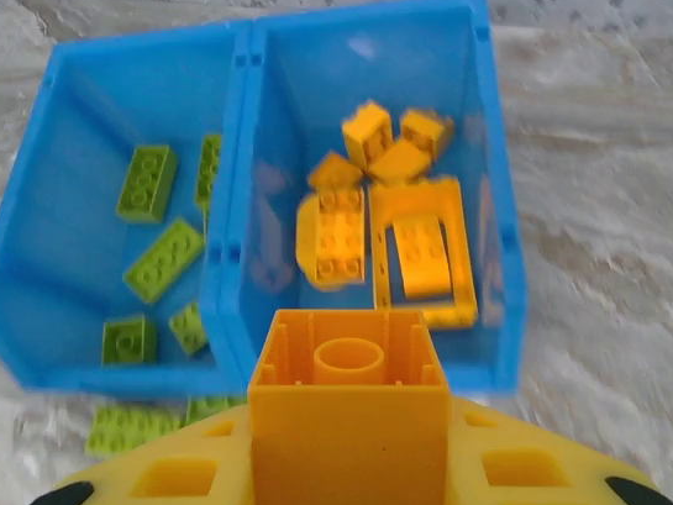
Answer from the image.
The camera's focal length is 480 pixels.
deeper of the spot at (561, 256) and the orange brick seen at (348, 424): The spot at (561, 256).
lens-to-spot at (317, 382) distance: 0.091 m.
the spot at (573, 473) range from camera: 0.063 m.
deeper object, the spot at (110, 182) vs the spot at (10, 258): The spot at (110, 182).
